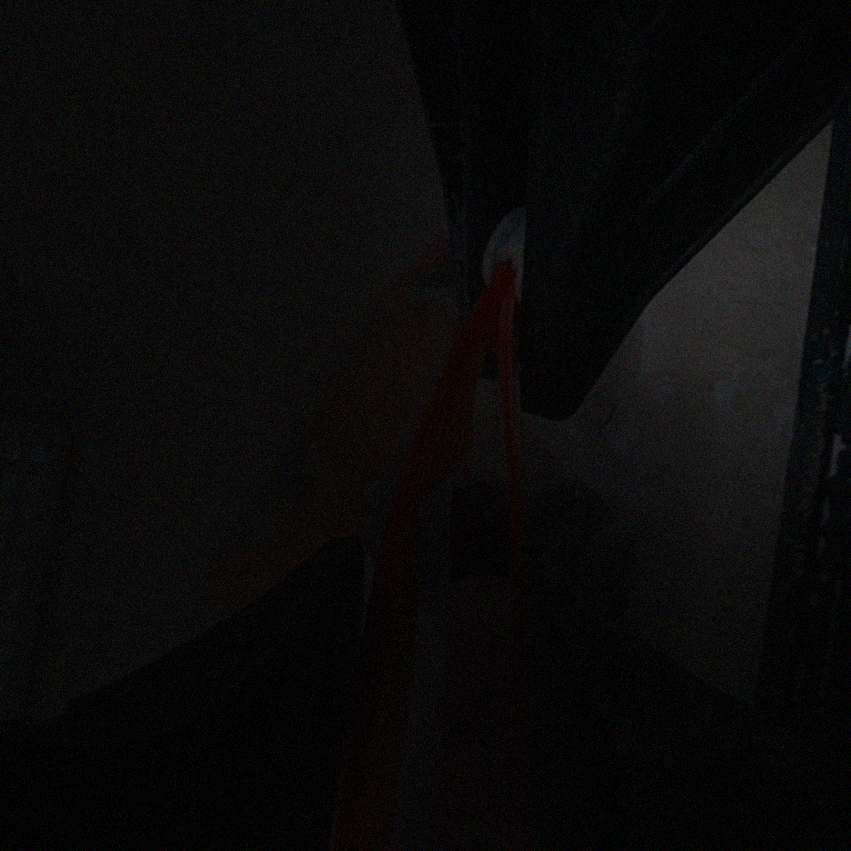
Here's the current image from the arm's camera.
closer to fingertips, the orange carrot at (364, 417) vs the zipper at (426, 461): The zipper.
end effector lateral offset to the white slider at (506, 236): 0.012 m right.
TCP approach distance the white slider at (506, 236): 0.027 m.
